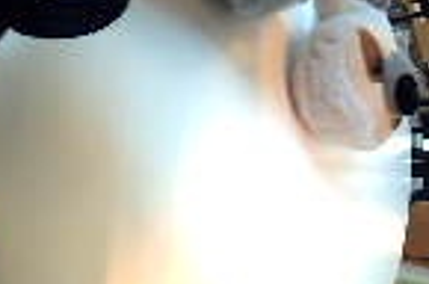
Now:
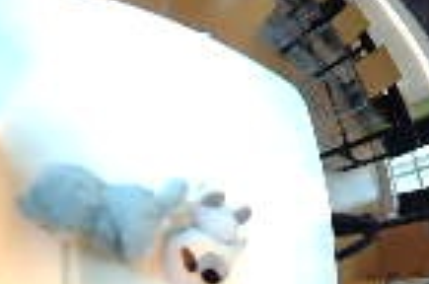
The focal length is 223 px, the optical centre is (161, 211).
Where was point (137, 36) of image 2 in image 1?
out of view
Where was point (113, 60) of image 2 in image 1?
out of view
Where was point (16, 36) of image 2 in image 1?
out of view
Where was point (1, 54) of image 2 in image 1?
out of view
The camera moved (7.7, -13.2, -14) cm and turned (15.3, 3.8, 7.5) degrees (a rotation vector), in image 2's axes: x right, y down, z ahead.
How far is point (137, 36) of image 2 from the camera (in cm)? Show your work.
Same point in image 1: out of view, so can't triangulate
Estimated depth ~ 33.9 cm
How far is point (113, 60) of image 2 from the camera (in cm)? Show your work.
Same point in image 1: out of view, so can't triangulate
Estimated depth ~ 31.3 cm
